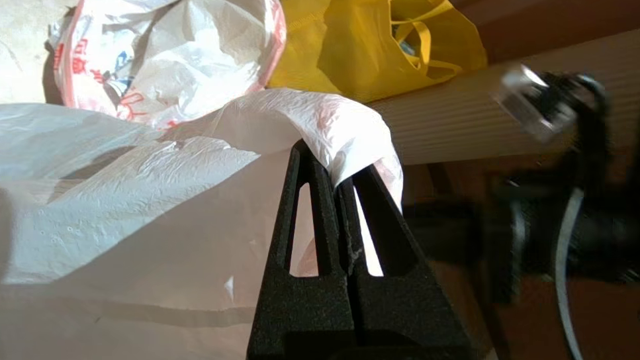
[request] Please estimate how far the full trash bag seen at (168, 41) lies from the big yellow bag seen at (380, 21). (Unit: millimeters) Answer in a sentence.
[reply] From the full trash bag seen at (168, 41) to the big yellow bag seen at (380, 21) it is 297mm.
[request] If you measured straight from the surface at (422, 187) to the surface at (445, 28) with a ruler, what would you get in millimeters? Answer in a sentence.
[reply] distance from the surface at (422, 187) to the surface at (445, 28) is roughly 605mm
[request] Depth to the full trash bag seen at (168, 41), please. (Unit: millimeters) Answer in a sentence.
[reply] The depth of the full trash bag seen at (168, 41) is 572mm.
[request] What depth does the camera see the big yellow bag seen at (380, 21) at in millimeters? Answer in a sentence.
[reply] The estimated depth of the big yellow bag seen at (380, 21) from the camera is 606mm.
